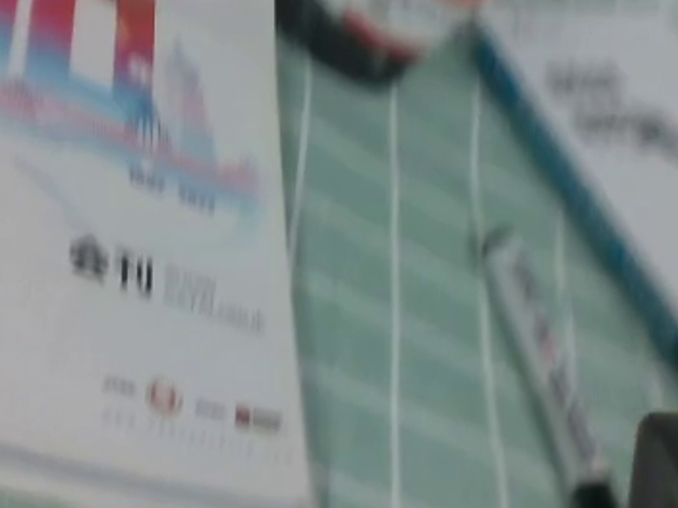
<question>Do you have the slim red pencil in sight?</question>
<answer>nope</answer>
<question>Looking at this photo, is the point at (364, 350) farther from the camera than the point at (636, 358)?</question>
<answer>nope</answer>
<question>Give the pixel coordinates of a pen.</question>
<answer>(549, 383)</answer>
